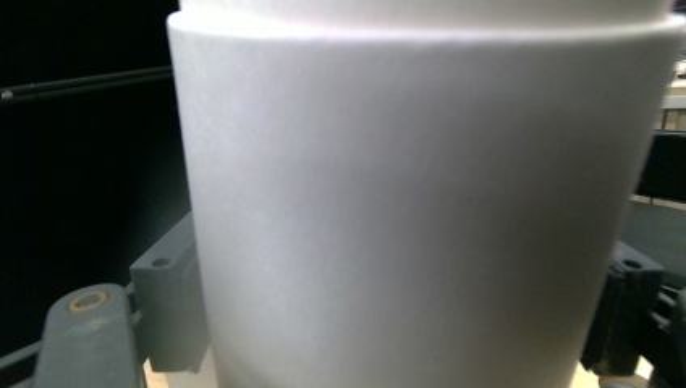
If I'm looking through this camera, how far away is pixel (26, 139)?
37.3 inches
Could you estimate how far pixel (151, 71) is from the camera?
45.4 inches
So how far away from us is pixel (673, 159) in this picture?
27.2 inches
Now determine: pixel (84, 139) or pixel (21, 31), which is farther from the camera?
pixel (84, 139)
Estimate the distance that separates pixel (84, 139) and pixel (673, 159).
58.2 inches
Please give distance of pixel (151, 71) from pixel (26, 139).
15.7 inches
Along the viewing direction, how far away is pixel (94, 39)?
40.0 inches
